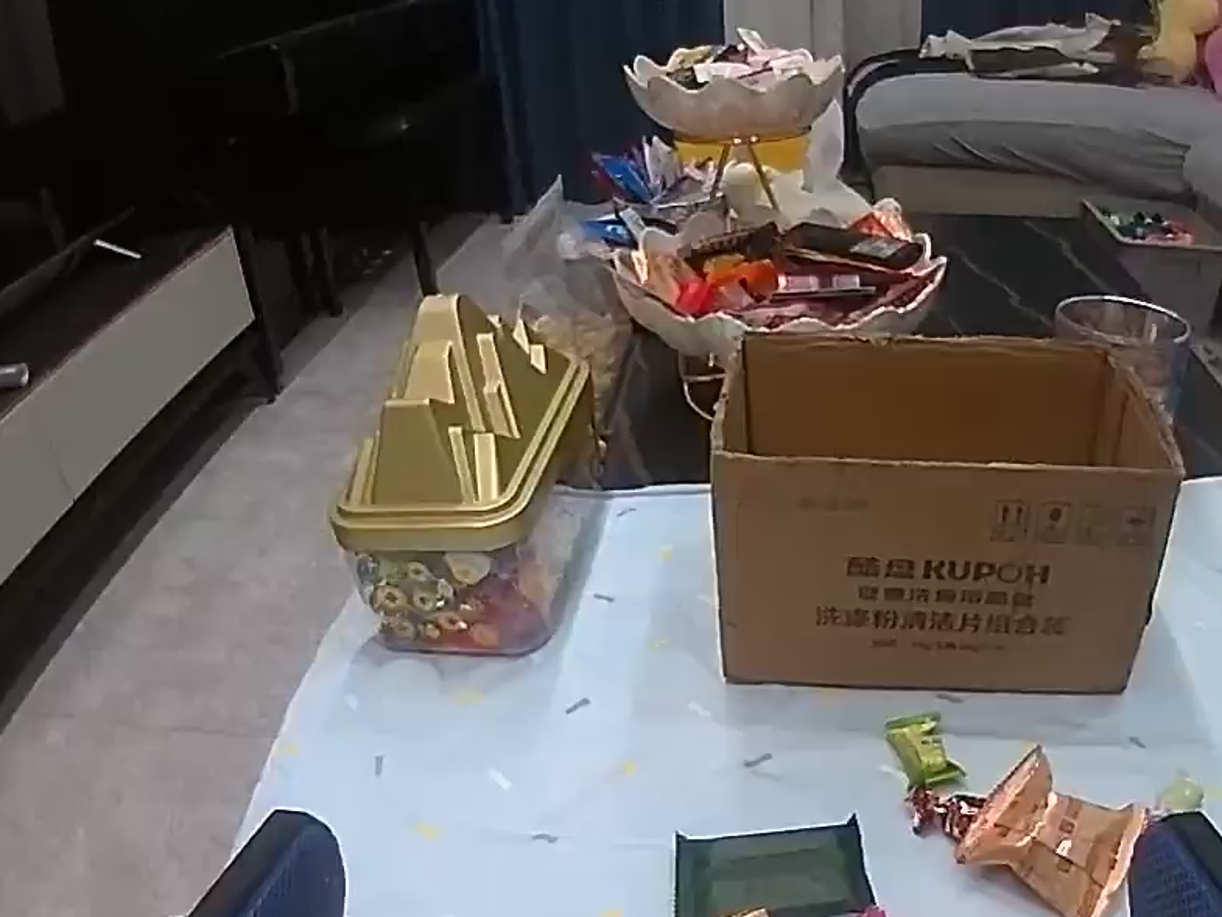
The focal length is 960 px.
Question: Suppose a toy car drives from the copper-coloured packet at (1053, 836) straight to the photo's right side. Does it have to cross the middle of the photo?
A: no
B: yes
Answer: A

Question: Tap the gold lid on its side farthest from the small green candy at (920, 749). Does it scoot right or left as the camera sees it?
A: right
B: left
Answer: A

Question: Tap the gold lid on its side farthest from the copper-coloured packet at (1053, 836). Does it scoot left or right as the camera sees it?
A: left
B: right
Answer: B

